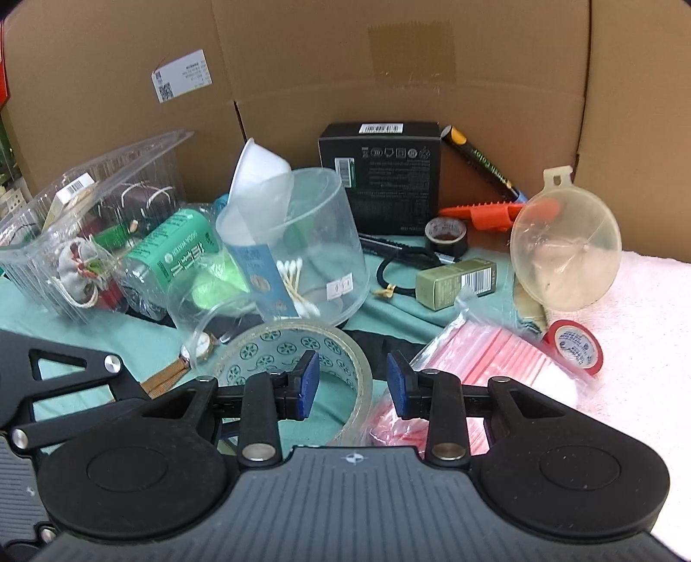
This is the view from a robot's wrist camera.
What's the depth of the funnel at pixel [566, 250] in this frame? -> 20.7 centimetres from the camera.
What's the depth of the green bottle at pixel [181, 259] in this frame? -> 24.4 centimetres from the camera.
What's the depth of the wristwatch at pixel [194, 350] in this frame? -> 21.1 centimetres from the camera.
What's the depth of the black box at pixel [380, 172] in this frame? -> 25.4 centimetres from the camera.
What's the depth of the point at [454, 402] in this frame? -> 7.8 centimetres from the camera.
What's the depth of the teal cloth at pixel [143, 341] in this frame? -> 22.5 centimetres from the camera.
